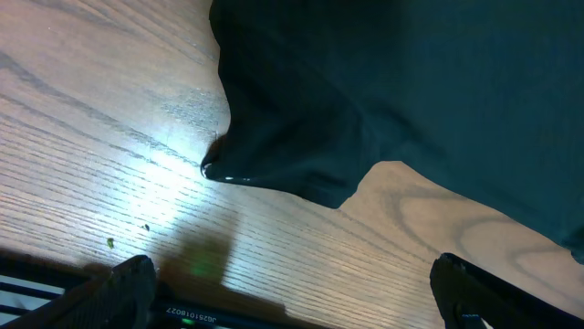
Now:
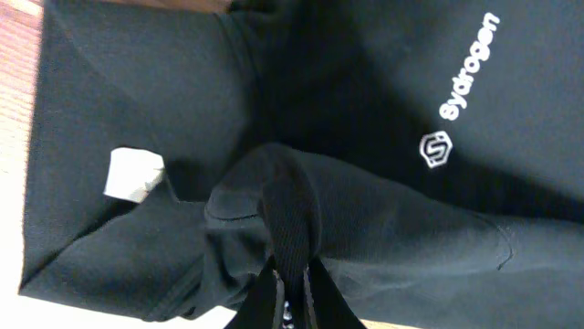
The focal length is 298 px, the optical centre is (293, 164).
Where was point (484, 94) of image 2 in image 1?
out of view
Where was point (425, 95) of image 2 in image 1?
out of view
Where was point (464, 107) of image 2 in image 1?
out of view
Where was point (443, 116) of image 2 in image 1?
out of view
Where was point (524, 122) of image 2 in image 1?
out of view
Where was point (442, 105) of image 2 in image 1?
out of view
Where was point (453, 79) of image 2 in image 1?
out of view
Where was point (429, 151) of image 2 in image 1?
out of view
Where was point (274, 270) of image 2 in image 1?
on the gripper
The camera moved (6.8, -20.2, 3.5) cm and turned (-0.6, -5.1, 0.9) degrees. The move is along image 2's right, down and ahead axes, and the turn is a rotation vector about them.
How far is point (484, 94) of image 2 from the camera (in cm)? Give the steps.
Same point in image 1: out of view, so can't triangulate
Depth by eye ≈ 18.2 cm
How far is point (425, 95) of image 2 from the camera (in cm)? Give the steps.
Same point in image 1: out of view, so can't triangulate
Depth by eye ≈ 17.6 cm
